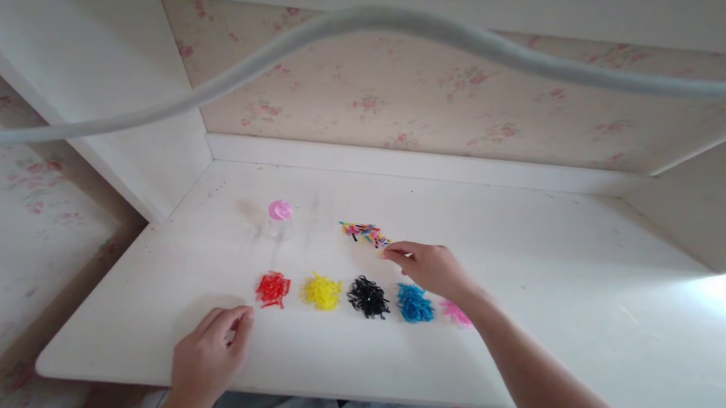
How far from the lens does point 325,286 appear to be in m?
0.401

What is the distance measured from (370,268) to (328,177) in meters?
0.323

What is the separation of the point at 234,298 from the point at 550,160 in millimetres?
896

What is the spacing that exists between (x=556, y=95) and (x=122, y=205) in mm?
944

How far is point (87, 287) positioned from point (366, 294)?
50.9 cm

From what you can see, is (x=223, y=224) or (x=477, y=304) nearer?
(x=477, y=304)

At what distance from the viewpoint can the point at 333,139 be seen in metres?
0.596

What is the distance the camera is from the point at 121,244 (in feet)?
1.444

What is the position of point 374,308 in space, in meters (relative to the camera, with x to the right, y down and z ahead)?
(0.013, 0.220, 0.406)

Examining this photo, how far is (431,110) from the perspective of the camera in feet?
1.818

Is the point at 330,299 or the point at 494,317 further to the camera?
the point at 330,299

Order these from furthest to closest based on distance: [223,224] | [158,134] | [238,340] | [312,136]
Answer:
[312,136] > [223,224] > [158,134] > [238,340]

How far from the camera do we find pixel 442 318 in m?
0.423

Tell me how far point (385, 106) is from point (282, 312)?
21.84 inches

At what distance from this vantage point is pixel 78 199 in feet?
1.055

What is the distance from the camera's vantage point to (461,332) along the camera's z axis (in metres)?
0.412

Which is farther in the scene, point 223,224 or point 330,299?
point 223,224

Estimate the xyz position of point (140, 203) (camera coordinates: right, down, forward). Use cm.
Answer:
(-38.9, -0.1, 35.9)

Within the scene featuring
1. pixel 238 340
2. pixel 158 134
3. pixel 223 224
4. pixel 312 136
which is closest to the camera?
pixel 238 340

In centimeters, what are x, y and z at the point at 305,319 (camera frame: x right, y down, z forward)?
(-9.1, 23.3, 36.7)

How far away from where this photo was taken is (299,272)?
0.423m

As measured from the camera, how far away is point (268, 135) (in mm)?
573

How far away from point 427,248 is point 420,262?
2.6 centimetres
